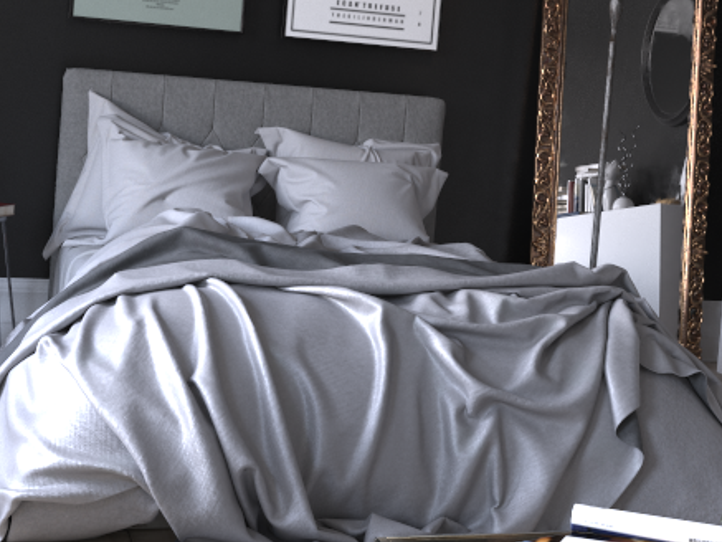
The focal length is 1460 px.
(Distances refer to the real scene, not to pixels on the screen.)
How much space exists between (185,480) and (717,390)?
1.86 meters

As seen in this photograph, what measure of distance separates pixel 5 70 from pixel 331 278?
2533 mm

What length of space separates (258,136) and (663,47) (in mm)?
2190

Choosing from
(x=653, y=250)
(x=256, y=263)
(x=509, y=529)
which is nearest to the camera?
(x=509, y=529)

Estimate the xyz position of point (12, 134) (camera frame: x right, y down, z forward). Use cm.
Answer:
(-156, -62, 676)

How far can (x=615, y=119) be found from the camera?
292 inches

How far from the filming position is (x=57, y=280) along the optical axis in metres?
6.48

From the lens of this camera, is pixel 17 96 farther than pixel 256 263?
Yes

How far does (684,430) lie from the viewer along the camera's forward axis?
4.63 metres

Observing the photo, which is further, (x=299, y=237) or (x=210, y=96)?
(x=210, y=96)

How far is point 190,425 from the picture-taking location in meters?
4.13

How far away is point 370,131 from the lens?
7.01 meters

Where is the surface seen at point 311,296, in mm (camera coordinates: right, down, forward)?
(-153, 78, 4661)

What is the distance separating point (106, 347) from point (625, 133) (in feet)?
12.6

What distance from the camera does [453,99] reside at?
7272 millimetres

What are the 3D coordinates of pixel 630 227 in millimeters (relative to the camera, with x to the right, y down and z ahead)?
(1385, -222, 7463)

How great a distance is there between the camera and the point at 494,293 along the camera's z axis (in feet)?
15.7

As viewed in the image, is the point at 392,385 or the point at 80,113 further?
the point at 80,113

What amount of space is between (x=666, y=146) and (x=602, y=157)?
2.76ft

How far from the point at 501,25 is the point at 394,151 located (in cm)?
92

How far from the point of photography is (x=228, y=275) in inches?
183

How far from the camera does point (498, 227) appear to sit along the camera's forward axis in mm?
7433

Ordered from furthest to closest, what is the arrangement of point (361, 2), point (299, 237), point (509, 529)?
point (361, 2) > point (299, 237) > point (509, 529)
